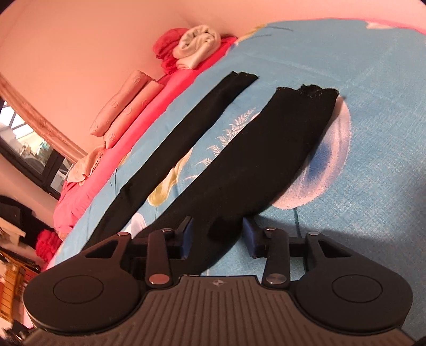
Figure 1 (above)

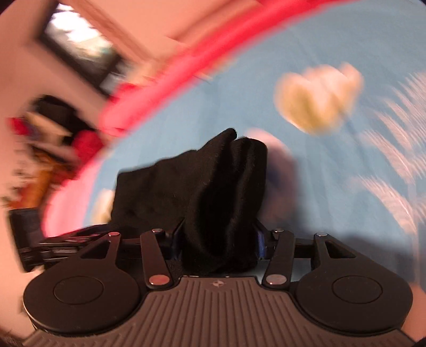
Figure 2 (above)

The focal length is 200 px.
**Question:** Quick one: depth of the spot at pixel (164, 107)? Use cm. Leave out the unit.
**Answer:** 59.0

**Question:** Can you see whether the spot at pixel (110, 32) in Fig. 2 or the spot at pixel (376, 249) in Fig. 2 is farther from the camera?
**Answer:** spot at pixel (110, 32) in Fig. 2

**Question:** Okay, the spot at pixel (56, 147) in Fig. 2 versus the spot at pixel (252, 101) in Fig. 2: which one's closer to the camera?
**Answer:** spot at pixel (252, 101) in Fig. 2

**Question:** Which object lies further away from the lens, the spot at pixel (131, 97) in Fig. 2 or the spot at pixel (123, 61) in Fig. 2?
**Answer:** spot at pixel (123, 61) in Fig. 2

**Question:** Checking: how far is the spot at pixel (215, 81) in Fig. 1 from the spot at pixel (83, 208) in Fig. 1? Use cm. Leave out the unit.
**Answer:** 117.3

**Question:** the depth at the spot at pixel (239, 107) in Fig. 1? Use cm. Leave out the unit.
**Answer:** 29.5

